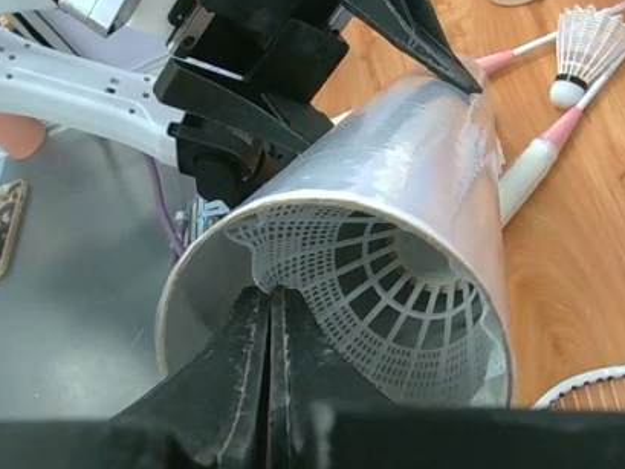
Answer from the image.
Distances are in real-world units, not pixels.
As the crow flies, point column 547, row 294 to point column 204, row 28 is 33cm.
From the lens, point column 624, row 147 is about 53cm away.
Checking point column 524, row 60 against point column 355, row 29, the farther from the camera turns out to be point column 355, row 29.
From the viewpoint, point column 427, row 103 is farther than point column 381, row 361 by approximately 6cm.
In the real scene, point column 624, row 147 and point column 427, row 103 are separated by 36cm, point to point.
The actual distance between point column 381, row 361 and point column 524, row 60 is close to 52cm.
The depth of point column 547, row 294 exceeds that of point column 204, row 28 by 19cm.
